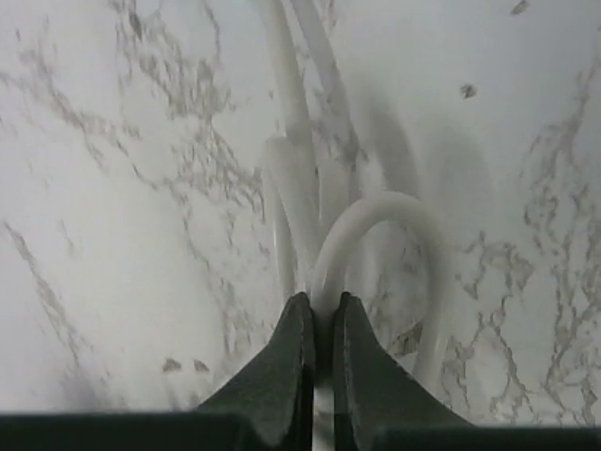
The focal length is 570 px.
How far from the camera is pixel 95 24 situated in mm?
237

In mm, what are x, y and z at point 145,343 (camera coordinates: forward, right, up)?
(260, -70, -53)

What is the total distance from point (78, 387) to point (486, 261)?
243 millimetres

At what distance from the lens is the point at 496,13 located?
13.7 cm

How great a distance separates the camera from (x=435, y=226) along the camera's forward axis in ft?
0.479

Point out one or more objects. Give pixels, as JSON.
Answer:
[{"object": "white cable", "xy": [374, 215]}]

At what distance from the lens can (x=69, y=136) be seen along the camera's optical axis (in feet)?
0.870

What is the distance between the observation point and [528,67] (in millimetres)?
134

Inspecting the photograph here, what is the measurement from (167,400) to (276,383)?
0.187 m

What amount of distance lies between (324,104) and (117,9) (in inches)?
4.14

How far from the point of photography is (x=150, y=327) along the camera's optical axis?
25.5 cm

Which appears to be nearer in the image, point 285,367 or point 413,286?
point 285,367

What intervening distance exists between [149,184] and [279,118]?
7.5 centimetres

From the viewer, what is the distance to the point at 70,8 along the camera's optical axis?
24.6 centimetres

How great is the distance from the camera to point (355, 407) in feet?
0.255

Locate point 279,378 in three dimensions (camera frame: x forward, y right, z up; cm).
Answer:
(9.0, -0.3, -2.4)

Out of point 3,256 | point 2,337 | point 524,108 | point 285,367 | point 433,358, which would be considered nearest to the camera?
point 285,367

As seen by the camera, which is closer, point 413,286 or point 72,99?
point 413,286
